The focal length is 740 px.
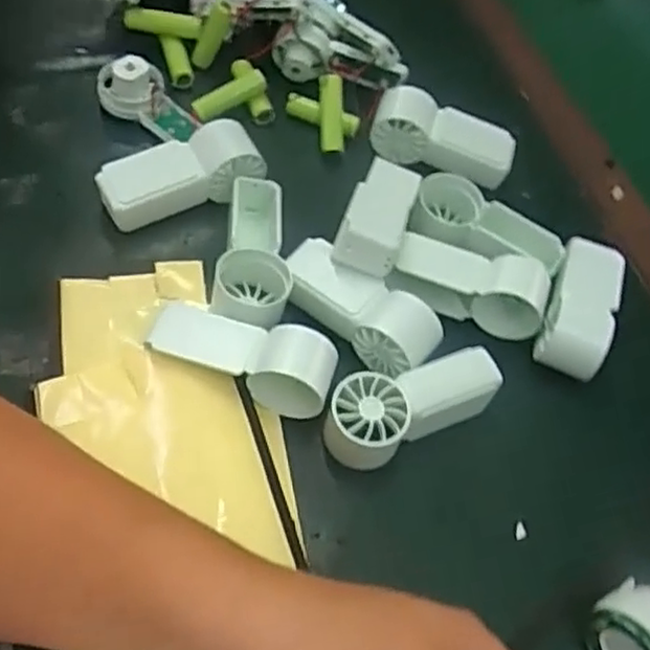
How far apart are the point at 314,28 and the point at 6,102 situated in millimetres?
206

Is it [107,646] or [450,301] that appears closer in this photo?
[107,646]

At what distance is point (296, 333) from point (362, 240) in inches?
2.50

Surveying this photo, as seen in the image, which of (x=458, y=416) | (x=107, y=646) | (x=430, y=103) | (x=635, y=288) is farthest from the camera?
(x=430, y=103)

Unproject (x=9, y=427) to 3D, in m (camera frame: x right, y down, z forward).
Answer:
(-0.126, 0.041, 0.296)

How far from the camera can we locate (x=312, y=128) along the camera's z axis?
0.487m

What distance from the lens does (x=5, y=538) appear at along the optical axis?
279 millimetres

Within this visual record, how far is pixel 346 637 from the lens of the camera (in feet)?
0.775

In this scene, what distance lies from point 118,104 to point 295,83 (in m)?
0.122

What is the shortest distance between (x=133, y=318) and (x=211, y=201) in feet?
0.291

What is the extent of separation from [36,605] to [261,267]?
0.661ft

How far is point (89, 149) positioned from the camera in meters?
0.456

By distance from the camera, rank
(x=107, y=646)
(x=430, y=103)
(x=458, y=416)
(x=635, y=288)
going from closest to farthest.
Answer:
1. (x=107, y=646)
2. (x=458, y=416)
3. (x=635, y=288)
4. (x=430, y=103)

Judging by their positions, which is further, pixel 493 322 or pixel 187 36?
pixel 187 36

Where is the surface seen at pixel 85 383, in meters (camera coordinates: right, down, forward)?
(-0.119, 0.029, 0.366)

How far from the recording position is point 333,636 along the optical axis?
23.7 centimetres

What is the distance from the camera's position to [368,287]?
402 mm

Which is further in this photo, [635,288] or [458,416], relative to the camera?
[635,288]

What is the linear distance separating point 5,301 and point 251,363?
0.485 ft

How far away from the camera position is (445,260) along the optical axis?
421 mm

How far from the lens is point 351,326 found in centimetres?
39.3

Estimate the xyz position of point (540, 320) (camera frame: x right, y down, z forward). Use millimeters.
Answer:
(123, -2, 418)

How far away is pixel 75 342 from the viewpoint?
1.249ft
